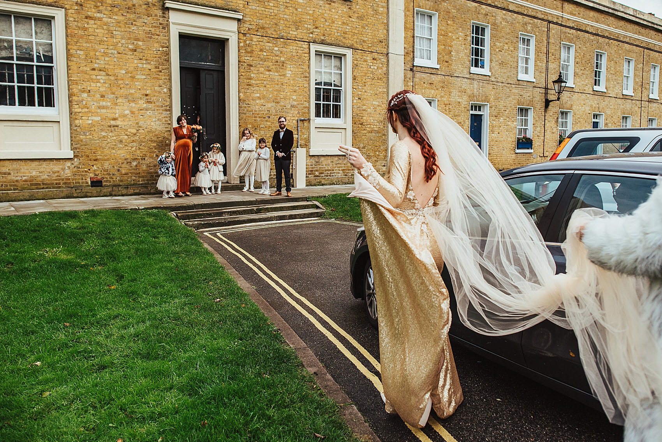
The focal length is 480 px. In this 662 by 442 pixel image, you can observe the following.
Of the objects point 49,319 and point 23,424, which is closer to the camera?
point 23,424

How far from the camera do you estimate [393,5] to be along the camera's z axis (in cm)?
1717

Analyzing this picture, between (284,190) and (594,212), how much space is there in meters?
12.4

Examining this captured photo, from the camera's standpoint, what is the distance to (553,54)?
22.6 metres

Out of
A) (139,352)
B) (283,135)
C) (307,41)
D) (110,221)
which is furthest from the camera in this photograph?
(307,41)

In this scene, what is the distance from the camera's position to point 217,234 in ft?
32.1

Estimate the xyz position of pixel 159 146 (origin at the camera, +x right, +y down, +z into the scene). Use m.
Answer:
(-4.65, -2.03, 13.16)

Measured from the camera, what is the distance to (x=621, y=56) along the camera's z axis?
25.8 meters

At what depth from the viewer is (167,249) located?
735 centimetres

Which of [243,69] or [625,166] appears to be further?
[243,69]

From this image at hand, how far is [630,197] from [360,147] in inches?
557

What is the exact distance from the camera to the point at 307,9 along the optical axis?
15.4m

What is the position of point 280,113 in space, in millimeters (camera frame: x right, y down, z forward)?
(-1570, -3346, 15078)

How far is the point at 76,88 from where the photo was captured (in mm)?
12016

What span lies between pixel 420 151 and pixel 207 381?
7.26 feet

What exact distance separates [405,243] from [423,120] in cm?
92

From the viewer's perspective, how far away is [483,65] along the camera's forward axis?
20.5 m

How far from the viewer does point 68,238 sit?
7465 millimetres

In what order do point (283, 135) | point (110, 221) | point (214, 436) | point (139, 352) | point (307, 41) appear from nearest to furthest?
point (214, 436) < point (139, 352) < point (110, 221) < point (283, 135) < point (307, 41)

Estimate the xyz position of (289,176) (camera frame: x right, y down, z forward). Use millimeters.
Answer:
(-1128, -1207, 13055)

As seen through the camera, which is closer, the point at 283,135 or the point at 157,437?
the point at 157,437

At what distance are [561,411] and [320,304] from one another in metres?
2.95

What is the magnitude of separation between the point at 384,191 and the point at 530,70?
21.8 m
